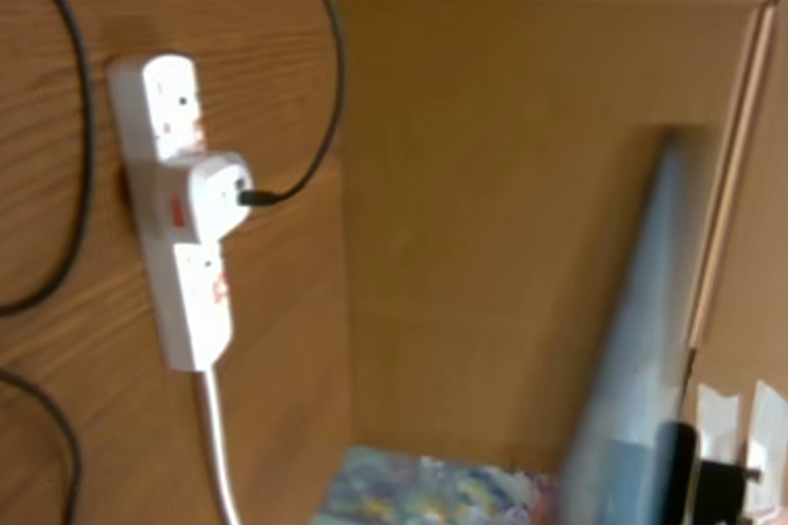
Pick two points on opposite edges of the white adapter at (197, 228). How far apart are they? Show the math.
Actual span ~ 20.1 cm
Edges: (165, 55), (221, 351)
Apparent span = sqrt((221 - 165)**2 + (351 - 55)**2) = 301 px
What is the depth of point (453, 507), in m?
1.037
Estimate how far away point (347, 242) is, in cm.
85.6
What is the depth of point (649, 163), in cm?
74.3
